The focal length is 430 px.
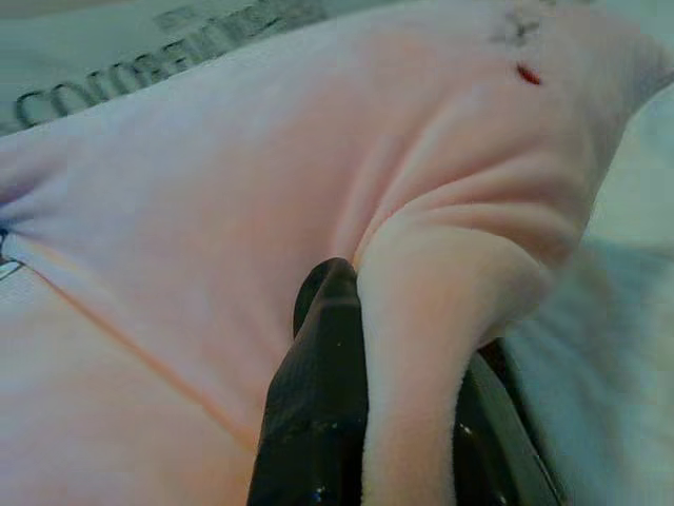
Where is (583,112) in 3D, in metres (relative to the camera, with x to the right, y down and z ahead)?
(0.077, -0.042, 0.132)

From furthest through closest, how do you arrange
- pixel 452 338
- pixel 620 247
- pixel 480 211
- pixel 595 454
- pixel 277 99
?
pixel 620 247 > pixel 595 454 > pixel 277 99 > pixel 480 211 > pixel 452 338

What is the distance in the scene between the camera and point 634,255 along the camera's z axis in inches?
12.87

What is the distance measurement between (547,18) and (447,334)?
5.81 inches

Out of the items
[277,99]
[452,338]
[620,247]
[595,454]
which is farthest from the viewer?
[620,247]

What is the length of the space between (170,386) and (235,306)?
23 millimetres

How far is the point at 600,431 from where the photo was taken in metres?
0.246

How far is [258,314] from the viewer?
0.104m

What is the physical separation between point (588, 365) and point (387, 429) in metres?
0.275

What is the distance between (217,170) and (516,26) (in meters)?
0.115

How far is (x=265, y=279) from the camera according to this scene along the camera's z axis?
10.7cm

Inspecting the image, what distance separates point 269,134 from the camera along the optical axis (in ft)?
0.395

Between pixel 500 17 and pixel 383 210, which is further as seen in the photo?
pixel 500 17

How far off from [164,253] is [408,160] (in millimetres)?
69

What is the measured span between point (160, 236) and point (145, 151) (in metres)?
0.029

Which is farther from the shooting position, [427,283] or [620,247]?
[620,247]

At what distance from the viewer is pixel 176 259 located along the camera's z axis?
110 millimetres

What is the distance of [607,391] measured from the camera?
0.847 ft

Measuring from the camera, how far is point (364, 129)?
4.80 inches

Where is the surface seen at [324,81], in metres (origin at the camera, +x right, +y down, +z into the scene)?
(-0.004, -0.050, 0.128)

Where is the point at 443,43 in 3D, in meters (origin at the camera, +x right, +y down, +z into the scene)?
(0.035, -0.066, 0.138)

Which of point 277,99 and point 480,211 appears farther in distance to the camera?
point 277,99

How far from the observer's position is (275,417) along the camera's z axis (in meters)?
0.062
